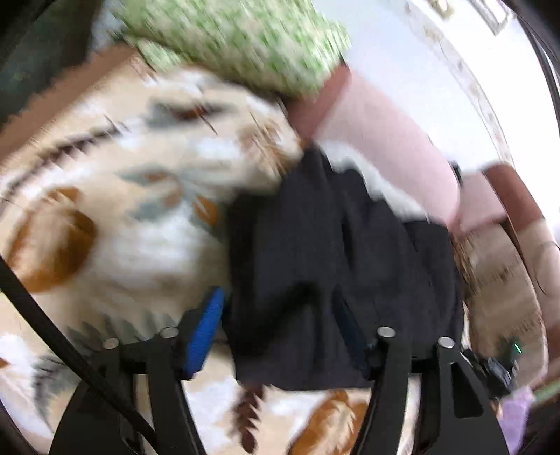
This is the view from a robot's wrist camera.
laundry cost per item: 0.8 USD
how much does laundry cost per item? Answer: It costs 0.8 USD per item.
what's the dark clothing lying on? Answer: It's lying on a cream cover with a leaf print.
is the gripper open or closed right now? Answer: It's open, with the jaws spread apart.
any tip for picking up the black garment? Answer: pinch a fold and lift slowly
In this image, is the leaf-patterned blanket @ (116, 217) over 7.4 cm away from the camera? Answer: yes
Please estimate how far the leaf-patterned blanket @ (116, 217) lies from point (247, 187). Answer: roughly 17.7 cm
